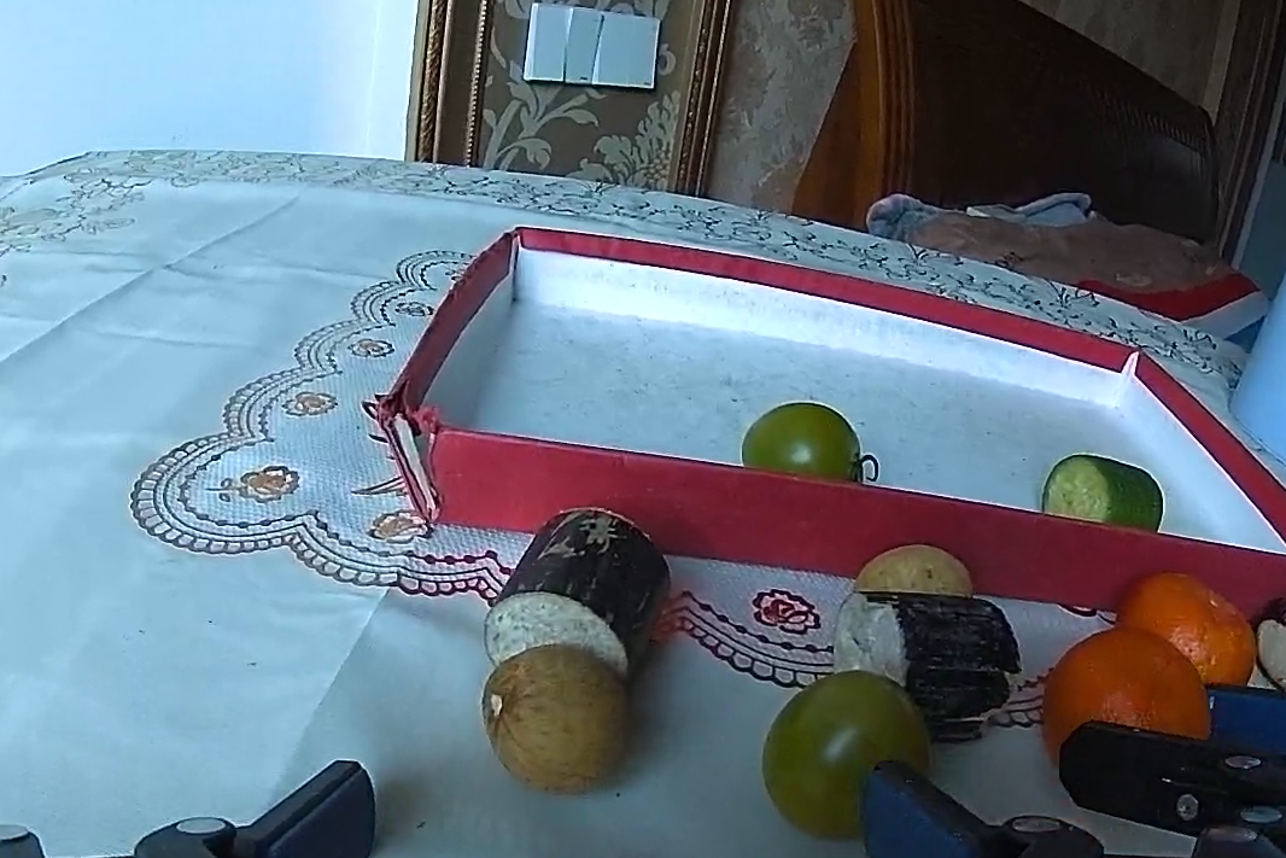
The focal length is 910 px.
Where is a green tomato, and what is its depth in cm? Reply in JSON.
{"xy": [802, 441], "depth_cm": 25.7}
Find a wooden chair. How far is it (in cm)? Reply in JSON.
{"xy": [1017, 94], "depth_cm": 133.3}
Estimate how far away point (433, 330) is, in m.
0.277
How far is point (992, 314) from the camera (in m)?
0.394
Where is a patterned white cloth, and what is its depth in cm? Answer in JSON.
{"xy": [28, 480], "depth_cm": 23.4}
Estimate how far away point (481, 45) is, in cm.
83.4
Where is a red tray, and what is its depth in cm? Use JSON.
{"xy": [872, 529], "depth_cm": 23.6}
